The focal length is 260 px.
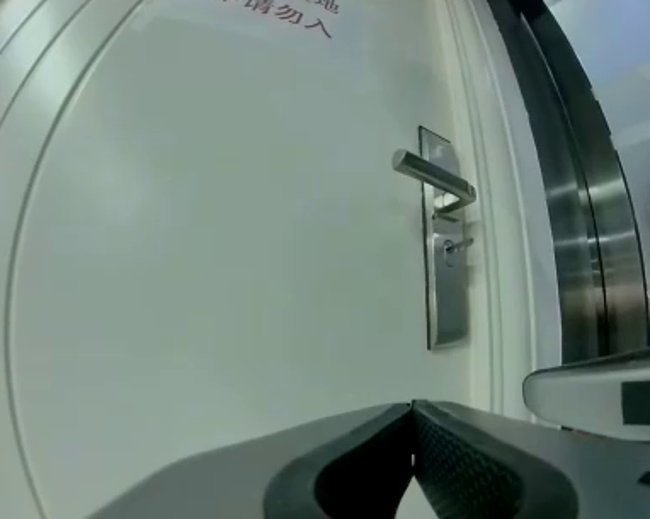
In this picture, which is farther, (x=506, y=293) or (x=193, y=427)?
(x=506, y=293)

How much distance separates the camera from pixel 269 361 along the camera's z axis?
0.23 metres

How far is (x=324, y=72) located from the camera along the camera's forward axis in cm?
31.0

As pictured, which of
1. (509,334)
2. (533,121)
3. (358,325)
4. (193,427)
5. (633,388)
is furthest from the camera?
(533,121)

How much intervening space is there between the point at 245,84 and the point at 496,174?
1.253 feet

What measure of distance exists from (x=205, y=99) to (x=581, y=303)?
0.71m

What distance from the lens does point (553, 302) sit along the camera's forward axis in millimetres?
380

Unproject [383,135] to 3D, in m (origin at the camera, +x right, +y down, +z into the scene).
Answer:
(0.072, -0.170, 0.327)

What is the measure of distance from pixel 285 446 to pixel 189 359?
0.559 feet

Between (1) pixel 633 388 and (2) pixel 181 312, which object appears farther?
(2) pixel 181 312

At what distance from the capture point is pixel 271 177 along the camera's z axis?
0.863ft

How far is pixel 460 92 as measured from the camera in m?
0.39

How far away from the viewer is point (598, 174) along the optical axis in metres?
0.40

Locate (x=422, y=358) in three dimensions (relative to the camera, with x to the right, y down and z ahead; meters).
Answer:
(0.114, 0.122, 0.282)

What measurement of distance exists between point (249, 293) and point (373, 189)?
7.17 inches

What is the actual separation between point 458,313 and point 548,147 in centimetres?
55.9

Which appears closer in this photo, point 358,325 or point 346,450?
point 346,450

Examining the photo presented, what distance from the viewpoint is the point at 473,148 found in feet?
1.17

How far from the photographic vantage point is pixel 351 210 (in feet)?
0.94

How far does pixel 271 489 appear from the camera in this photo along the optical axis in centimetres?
5.1

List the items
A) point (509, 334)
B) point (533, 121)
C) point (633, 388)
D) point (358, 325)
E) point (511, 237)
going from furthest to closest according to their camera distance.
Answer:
1. point (533, 121)
2. point (511, 237)
3. point (509, 334)
4. point (358, 325)
5. point (633, 388)

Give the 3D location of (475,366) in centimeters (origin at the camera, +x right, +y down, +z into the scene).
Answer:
(20.6, 15.4, 30.0)

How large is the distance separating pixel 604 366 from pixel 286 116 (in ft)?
1.12
